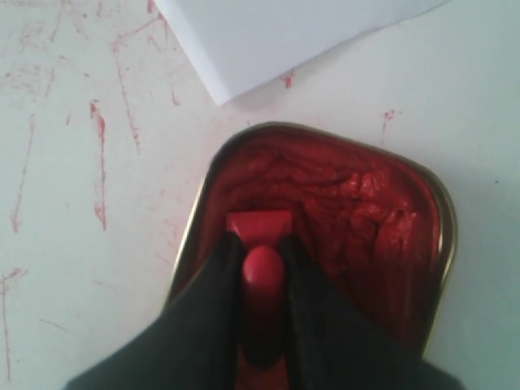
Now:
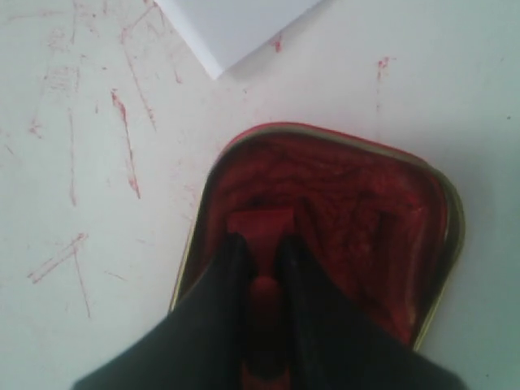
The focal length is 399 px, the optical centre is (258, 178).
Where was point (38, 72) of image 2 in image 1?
out of view
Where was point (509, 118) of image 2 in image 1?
[499, 183]
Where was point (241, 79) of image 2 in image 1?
[246, 110]
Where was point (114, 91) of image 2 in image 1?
[94, 102]
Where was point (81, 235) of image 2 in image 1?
[17, 270]
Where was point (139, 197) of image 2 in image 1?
[105, 229]
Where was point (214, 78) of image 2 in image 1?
[217, 104]
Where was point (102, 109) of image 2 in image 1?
[76, 120]
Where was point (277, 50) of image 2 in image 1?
[287, 86]
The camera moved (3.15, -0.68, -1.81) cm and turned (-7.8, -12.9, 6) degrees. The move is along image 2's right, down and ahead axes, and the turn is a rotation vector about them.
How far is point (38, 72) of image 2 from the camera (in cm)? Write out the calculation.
In image 1: out of view, so can't triangulate
Estimated depth: about 17.6 cm
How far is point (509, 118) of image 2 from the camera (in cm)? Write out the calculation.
In image 1: (499, 183)
Lens distortion: small
Corrected for the turn = (499, 183) rotated by (7.8, 12.9, -6) degrees = (644, 88)
Disparity in x = 644 - 509 = 135 px
Pixels from centre = 644 - 258 = 386 px
Depth = (focal length * move right - pixels from centre * move ahead) / disparity = (399 * 3.15 - 386 * (-1.81)) / 135 = (1256.85 - (-698.66)) / 135 = 1955.51 / 135 = 14.5 cm
